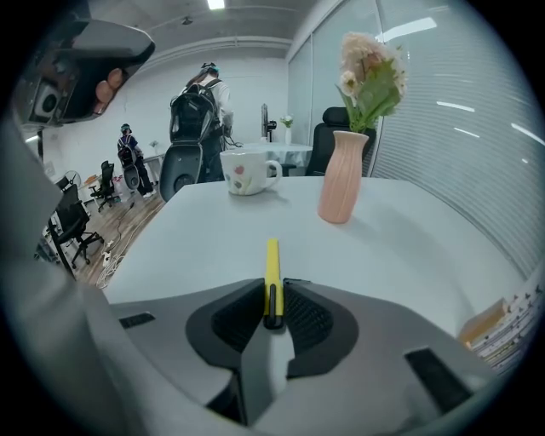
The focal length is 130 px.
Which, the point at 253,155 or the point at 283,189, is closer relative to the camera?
the point at 253,155

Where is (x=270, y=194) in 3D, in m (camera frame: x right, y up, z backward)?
(-0.004, 0.047, -0.280)

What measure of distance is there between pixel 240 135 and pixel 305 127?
1.550 m

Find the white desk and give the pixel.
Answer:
(401, 247)

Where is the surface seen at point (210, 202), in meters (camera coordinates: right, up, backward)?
(-0.127, 0.028, -0.252)

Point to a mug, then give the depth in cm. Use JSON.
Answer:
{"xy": [246, 173], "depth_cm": 23.9}

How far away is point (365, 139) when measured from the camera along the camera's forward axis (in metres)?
0.129

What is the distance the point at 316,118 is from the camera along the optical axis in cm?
133.2

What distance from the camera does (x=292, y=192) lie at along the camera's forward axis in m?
0.288

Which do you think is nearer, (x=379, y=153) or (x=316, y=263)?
(x=316, y=263)

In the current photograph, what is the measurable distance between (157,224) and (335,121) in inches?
48.55

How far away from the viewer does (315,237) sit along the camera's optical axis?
0.555ft

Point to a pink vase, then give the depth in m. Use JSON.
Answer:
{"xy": [341, 192], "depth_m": 0.164}

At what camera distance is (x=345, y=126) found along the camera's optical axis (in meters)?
0.780

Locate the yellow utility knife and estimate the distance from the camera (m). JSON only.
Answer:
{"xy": [272, 267], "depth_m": 0.128}

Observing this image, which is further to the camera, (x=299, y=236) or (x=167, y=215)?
(x=167, y=215)

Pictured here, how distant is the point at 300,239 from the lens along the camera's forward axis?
0.544 feet

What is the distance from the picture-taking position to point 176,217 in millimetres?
206

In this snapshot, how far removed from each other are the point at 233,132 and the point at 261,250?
309.9 centimetres

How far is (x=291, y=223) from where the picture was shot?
0.194 metres

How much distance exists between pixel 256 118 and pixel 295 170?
2.012m
